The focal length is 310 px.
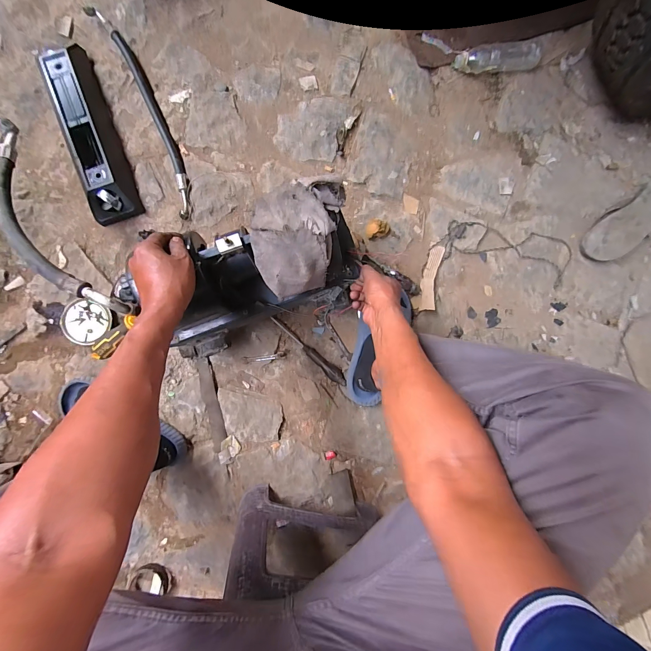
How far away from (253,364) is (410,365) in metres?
0.450

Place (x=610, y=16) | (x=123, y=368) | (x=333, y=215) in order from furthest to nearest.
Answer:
(x=610, y=16)
(x=333, y=215)
(x=123, y=368)

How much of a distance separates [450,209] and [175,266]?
642 millimetres

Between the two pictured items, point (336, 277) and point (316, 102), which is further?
point (316, 102)

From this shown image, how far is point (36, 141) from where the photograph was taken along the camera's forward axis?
711 mm

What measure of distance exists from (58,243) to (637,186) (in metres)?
1.392

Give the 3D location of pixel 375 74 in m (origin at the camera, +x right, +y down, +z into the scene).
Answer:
(0.121, -0.601, 0.748)

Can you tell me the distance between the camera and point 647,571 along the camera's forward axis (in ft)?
2.571

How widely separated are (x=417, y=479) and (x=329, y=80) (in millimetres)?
863

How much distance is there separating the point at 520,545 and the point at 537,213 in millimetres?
798

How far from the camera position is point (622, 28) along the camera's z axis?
21.40 inches

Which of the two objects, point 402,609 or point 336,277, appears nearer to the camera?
point 402,609

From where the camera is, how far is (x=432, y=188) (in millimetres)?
774

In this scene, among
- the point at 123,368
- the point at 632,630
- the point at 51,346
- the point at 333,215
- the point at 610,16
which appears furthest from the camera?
the point at 632,630

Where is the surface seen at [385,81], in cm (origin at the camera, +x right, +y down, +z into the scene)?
(14.5, -58.7, 75.0)

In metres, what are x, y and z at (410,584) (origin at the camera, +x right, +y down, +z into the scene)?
(0.090, 0.274, 0.331)

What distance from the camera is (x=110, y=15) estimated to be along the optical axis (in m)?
0.710

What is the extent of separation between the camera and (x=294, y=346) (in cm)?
74.8

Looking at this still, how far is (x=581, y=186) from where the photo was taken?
30.49 inches

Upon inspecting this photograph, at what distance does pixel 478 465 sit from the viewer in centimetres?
29.0

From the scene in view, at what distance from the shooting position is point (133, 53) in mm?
723

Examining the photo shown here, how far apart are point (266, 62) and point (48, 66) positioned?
454 millimetres

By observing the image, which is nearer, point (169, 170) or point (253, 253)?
point (253, 253)
